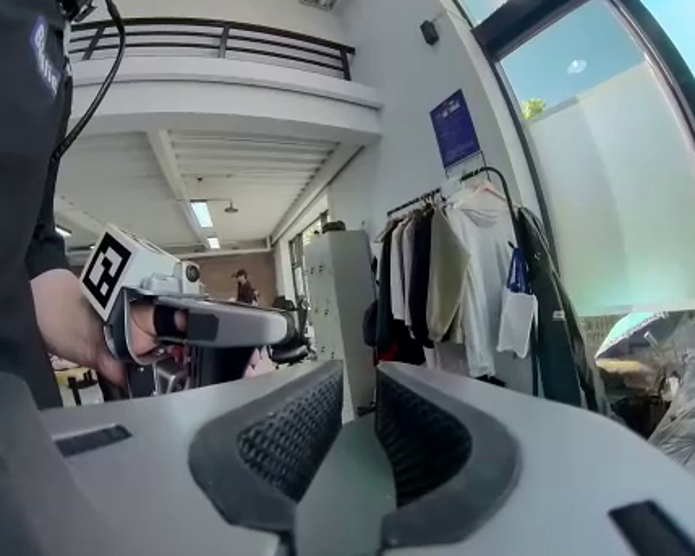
which of the point at x=352, y=363 and the point at x=308, y=159 does the camera see from farther away
1) the point at x=352, y=363 2) the point at x=308, y=159
=> 2
Where along the depth axis is the point at x=378, y=179, counting from the camera?
1) 125 centimetres 2) 214 centimetres
=> 2
Using depth, how far is the point at x=399, y=205 from the point at x=486, y=135?
1) 90 centimetres 2) 46 centimetres
=> 1
Is the point at x=234, y=31 or is the point at x=486, y=135 the farther one from the camera?
1) the point at x=486, y=135 2) the point at x=234, y=31
=> 2
depth of the point at x=481, y=177
1) 107 centimetres 2) 17 centimetres 3) 59 centimetres 4) 32 centimetres
=> 1
Compute the depth of the point at x=399, y=205 in camera coordinates.
1) 388 centimetres 2) 192 centimetres 3) 273 centimetres
=> 2
